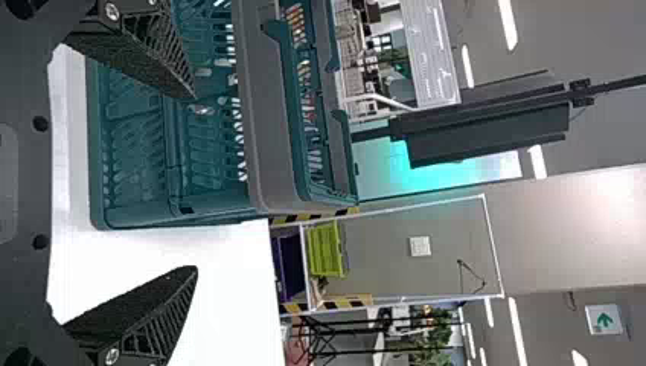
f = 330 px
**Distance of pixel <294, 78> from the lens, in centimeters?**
Approx. 32 cm.

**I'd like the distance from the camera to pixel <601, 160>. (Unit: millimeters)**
Approx. 2839 mm.

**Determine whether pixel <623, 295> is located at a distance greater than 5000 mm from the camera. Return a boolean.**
False

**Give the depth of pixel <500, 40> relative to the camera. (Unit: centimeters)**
Approx. 456 cm.

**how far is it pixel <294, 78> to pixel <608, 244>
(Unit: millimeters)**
Approx. 2395 mm.

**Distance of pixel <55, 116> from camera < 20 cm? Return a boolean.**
False

